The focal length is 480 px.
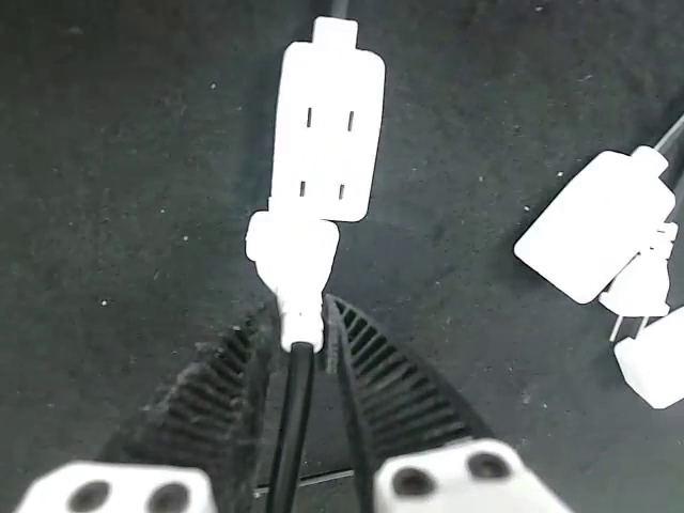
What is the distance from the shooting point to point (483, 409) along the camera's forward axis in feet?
0.742

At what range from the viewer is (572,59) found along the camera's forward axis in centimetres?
15.9

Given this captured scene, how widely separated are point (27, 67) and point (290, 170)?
0.260 ft

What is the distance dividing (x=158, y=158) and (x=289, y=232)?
0.172 feet

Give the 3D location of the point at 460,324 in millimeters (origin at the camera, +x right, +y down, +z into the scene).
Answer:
(51, 31, 202)

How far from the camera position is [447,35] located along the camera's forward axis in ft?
0.493

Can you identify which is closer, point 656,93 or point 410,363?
point 410,363

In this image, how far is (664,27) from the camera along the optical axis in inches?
6.24

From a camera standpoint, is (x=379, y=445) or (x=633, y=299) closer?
(x=379, y=445)

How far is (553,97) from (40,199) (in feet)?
0.559

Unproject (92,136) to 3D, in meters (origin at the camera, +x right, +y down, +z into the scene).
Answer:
(-0.074, -0.034, 0.148)

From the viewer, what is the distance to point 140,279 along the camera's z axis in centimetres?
17.1

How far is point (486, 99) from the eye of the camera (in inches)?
6.35

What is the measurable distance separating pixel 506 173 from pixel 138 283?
13.6cm

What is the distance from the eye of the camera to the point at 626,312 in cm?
19.8

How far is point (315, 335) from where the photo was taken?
12.4cm

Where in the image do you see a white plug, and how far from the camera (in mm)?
(293, 247), 134 mm

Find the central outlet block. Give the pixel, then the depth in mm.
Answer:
[325, 124], 140 mm

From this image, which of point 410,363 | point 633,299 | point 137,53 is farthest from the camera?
point 633,299
